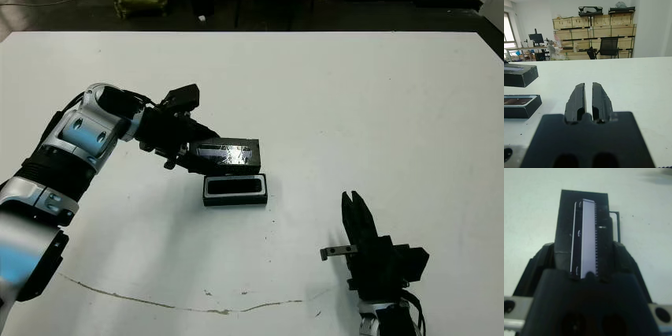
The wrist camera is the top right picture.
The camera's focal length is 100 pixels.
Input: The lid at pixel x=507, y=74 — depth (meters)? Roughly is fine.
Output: 0.18
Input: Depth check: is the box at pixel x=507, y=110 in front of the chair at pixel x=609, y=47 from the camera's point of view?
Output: Yes
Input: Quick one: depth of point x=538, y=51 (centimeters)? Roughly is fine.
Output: 386
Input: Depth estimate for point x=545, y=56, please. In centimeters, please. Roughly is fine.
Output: 392
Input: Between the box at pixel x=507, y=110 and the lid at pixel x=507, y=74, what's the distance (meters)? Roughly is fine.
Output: 0.06
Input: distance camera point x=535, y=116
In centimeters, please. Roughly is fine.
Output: 18
